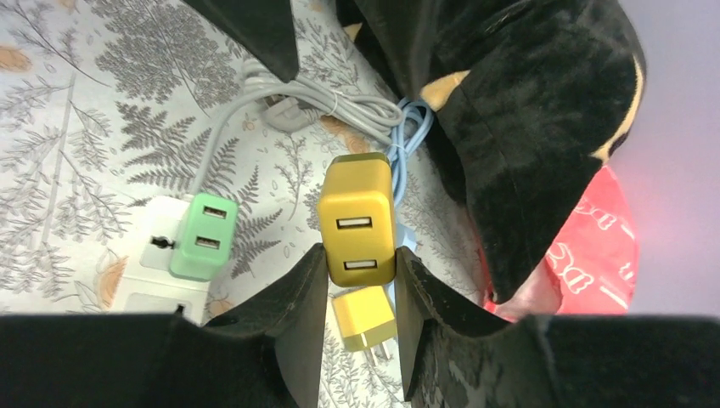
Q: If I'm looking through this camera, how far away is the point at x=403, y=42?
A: 0.120 metres
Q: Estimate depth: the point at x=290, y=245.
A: 0.306 metres
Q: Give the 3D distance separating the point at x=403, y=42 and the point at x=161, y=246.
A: 0.189 metres
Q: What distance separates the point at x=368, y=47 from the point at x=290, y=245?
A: 0.268 metres
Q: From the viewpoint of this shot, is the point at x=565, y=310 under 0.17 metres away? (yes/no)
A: no
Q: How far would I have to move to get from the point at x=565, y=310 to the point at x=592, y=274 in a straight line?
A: 0.062 metres
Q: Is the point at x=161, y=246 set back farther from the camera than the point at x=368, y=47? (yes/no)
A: no
